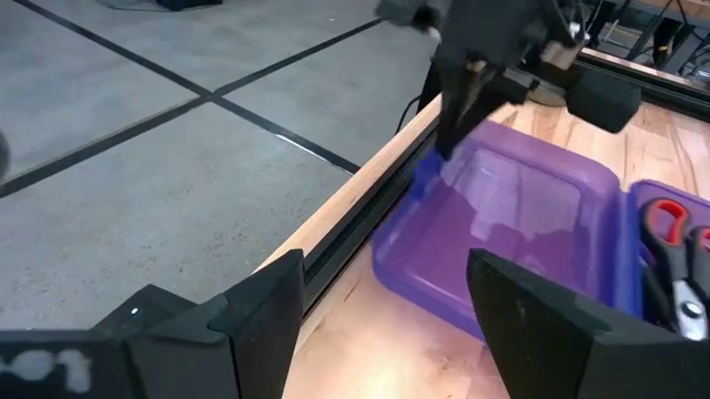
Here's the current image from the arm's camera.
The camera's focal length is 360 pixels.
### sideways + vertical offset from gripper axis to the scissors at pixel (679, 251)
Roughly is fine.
right by 21 centimetres / down by 6 centimetres

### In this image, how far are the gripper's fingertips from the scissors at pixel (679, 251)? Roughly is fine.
26 centimetres

